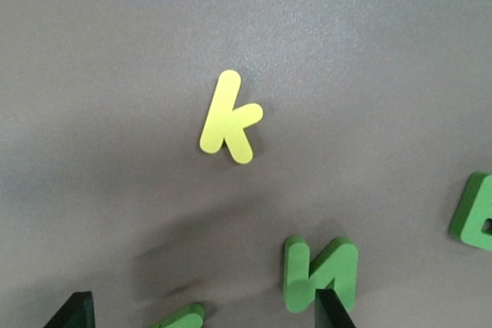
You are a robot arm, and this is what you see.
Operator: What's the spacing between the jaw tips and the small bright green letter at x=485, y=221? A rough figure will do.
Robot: About 5 inches.
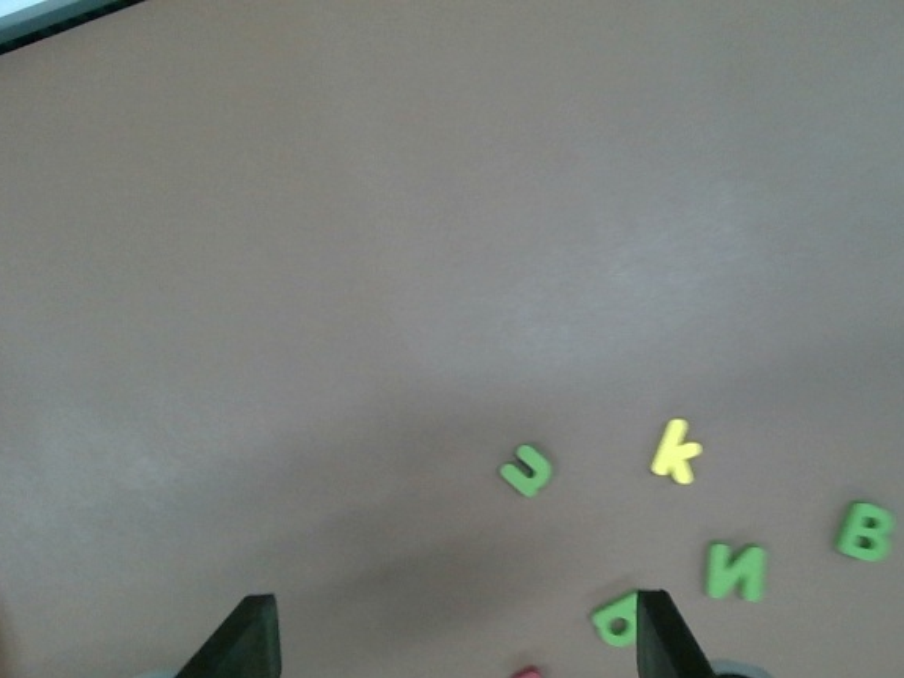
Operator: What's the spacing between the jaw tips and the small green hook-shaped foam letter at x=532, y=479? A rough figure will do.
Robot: About 7 inches.
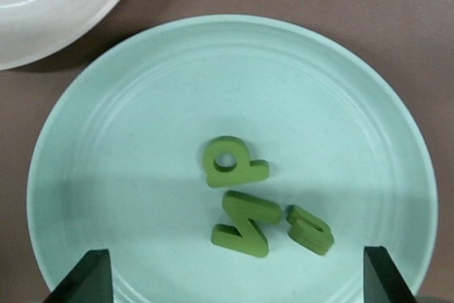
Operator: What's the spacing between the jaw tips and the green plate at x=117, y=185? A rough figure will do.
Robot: About 4 inches.
